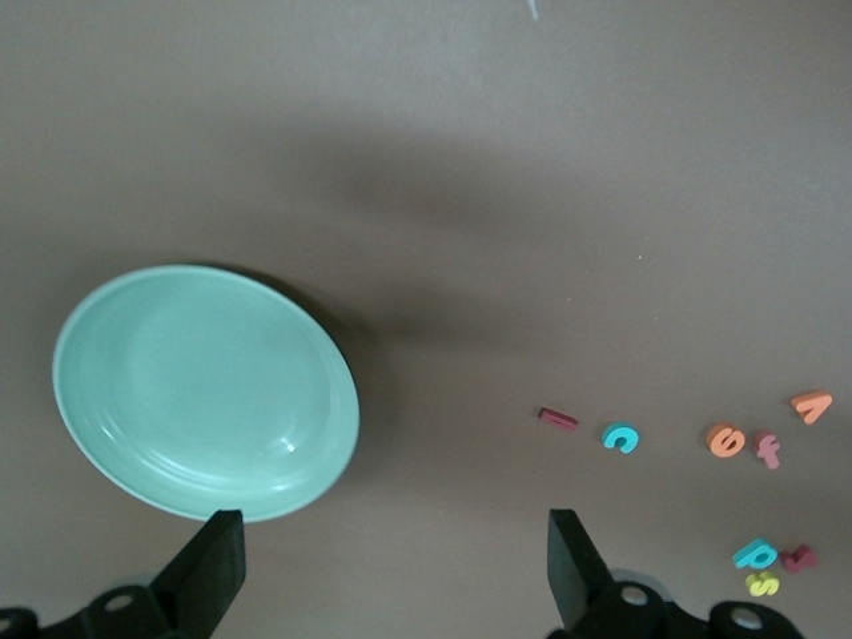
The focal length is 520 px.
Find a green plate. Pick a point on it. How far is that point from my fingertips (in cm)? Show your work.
Where the fingertips would meet: at (397, 520), depth ≈ 16.4 cm
Green plate: at (200, 386), depth ≈ 35.7 cm
Forward = object depth - fingertip depth = 35.7 - 16.4 = 19.3 cm
Right of the fingertips ≈ -14.9 cm
Down from the fingertips ≈ -2.0 cm
Distance = √(forward² + right² + down²) = √(19.3² + (-14.9)² + (-2.0)²) = 24.5 cm
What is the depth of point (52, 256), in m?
0.323
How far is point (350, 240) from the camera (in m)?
0.323
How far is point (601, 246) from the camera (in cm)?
32.8
